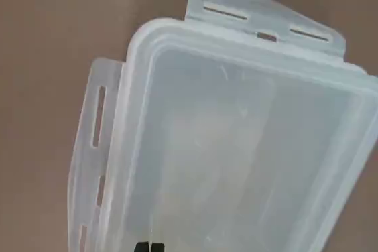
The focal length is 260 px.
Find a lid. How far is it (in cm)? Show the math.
Location: (238, 167)
Edges: (80, 124), (360, 172)
Size in pixels = √((360 − 80)² + (172 − 124)²) = 284 px
True size ≈ 31.0 cm
Distance from the camera = focal length × true size / size in pixels = 260 × 31.0 / 284 = 28.4 cm
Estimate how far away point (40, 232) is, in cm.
30.8
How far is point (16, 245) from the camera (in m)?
0.313
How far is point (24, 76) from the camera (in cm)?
24.8
